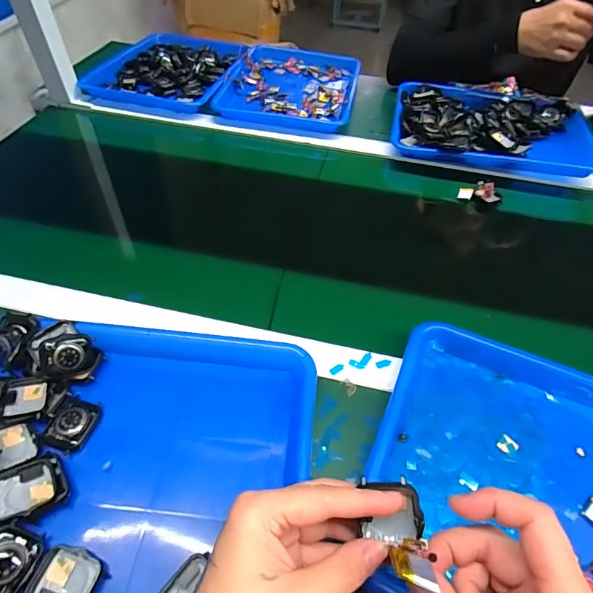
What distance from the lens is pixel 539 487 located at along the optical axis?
345mm

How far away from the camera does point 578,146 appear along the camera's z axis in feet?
2.14

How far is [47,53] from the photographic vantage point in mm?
659

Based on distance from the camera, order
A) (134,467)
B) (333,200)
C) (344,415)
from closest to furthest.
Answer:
(134,467) → (344,415) → (333,200)

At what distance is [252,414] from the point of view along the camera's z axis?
37.7 cm

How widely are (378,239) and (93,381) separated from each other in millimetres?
897

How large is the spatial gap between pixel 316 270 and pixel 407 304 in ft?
0.90

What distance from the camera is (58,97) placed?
0.71 m

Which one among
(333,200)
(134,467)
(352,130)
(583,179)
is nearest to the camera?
(134,467)

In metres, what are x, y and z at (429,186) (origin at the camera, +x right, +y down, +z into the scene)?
(0.219, -0.182, 0.670)

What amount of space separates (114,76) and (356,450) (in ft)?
2.64

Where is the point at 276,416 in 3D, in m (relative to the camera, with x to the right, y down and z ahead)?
(-0.018, 0.111, 0.373)

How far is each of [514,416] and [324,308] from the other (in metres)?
0.76

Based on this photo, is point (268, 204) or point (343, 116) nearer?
point (343, 116)

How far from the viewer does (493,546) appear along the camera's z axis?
22.1 centimetres

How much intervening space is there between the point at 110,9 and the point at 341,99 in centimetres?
142.4

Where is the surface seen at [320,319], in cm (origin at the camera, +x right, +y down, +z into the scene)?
(6.7, 6.3, 111.6)

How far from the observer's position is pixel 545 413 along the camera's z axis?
38.5cm

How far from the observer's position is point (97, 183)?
33.33 inches

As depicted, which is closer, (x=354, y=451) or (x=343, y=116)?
(x=354, y=451)

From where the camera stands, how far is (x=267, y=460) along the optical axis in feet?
1.14

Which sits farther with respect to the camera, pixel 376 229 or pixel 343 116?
pixel 376 229

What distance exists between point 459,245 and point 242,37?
1313 mm
